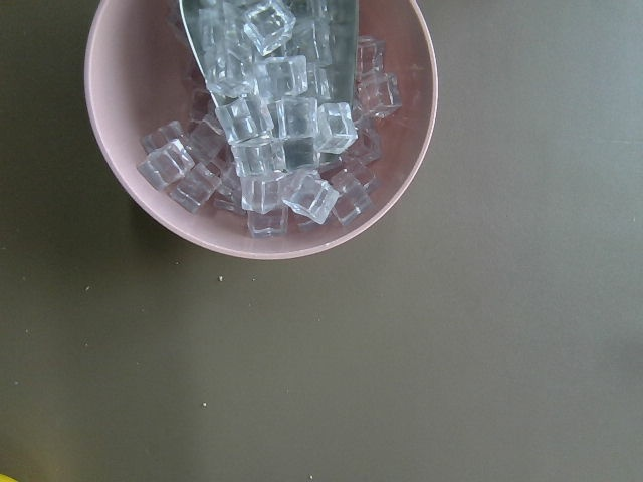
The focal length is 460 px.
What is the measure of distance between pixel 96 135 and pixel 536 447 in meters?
0.415

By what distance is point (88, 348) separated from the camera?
1.153 feet

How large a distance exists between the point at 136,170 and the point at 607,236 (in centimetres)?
37.9

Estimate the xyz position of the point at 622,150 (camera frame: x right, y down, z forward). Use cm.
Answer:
(25.7, -7.7, 39.8)

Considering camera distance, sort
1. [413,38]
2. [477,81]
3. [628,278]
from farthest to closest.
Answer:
[628,278]
[477,81]
[413,38]

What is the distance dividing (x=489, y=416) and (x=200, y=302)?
0.259 metres

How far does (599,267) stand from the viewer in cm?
40.0

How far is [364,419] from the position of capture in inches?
14.98

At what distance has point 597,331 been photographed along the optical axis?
403 mm

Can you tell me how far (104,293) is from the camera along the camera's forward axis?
351 mm

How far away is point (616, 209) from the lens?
0.399 meters

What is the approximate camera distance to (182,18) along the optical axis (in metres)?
0.257

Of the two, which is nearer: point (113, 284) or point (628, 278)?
point (113, 284)

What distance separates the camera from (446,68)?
0.376 meters

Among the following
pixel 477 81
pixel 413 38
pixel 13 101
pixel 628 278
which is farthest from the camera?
pixel 628 278

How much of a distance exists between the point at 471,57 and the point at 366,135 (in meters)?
0.128

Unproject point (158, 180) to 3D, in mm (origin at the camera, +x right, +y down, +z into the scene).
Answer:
(-102, -37, 288)

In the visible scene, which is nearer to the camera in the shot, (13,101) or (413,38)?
(413,38)

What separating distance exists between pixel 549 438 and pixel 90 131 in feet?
1.478

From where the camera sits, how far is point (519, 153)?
38.7 cm

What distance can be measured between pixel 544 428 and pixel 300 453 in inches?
8.29

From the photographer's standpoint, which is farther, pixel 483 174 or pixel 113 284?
pixel 483 174

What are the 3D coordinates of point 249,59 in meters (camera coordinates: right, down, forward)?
(-0.042, -0.104, 0.267)
